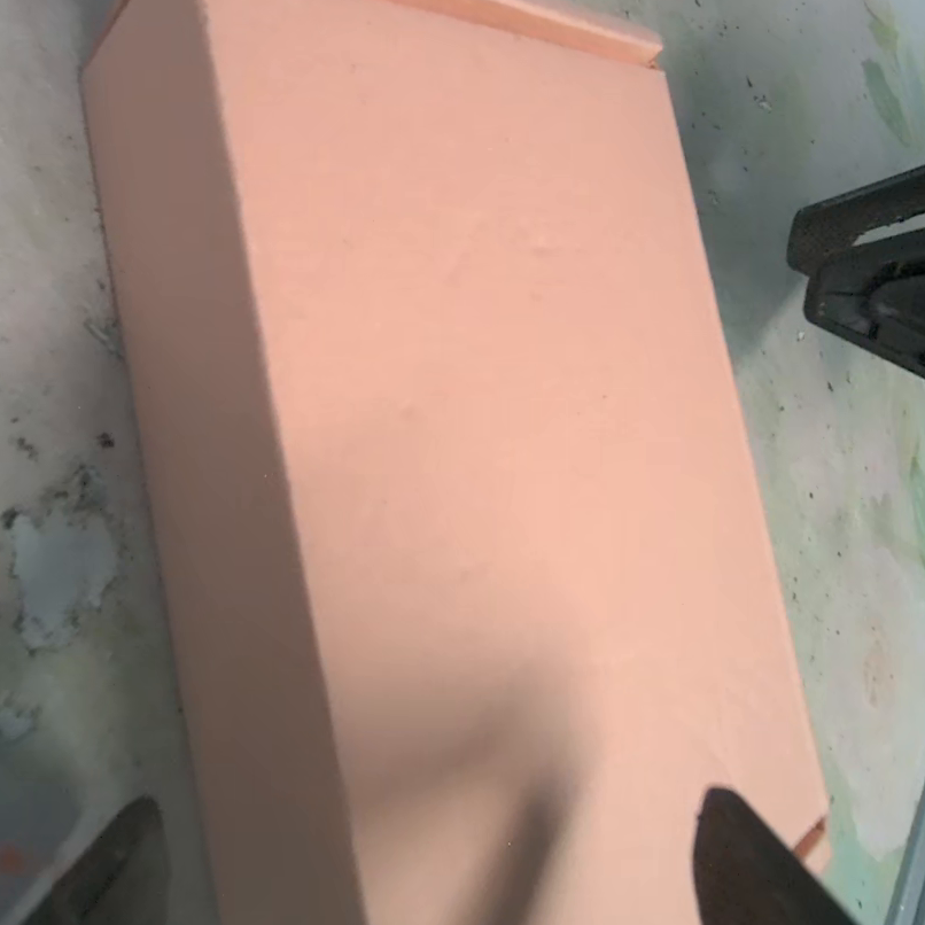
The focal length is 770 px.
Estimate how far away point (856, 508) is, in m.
0.278
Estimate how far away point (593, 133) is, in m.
0.141
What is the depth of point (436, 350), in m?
0.107
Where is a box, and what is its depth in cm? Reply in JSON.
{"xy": [482, 640], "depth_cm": 10.2}
